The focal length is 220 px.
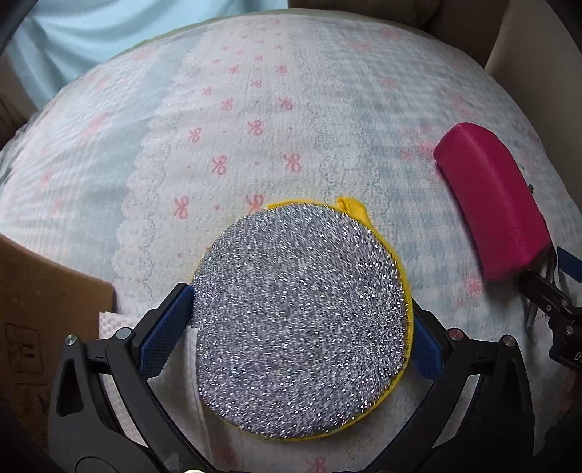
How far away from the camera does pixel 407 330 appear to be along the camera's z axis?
0.071 m

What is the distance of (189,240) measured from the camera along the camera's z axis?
12.0 cm

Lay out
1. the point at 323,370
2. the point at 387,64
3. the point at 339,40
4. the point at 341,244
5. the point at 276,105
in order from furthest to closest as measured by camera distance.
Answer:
the point at 339,40, the point at 387,64, the point at 276,105, the point at 341,244, the point at 323,370

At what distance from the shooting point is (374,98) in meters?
0.168

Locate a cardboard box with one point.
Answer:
(40,309)

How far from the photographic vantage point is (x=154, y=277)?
0.367 ft

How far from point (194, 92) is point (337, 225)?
0.190m

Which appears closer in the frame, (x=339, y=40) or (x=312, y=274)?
(x=312, y=274)

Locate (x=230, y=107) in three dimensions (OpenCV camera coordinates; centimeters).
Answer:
(-5.0, -9.4, 16.2)

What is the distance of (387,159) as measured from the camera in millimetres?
140

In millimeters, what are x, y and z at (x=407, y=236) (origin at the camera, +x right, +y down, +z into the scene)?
(67, 8, 117)

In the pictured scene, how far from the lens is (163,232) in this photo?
0.122 metres

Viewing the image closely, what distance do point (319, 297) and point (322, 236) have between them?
2.6cm

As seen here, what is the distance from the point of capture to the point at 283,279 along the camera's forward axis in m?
0.089

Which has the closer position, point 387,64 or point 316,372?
point 316,372

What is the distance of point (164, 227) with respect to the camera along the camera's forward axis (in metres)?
0.124

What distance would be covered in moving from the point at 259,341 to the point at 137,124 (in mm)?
215

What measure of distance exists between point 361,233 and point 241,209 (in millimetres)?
69

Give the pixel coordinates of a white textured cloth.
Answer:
[171,363]
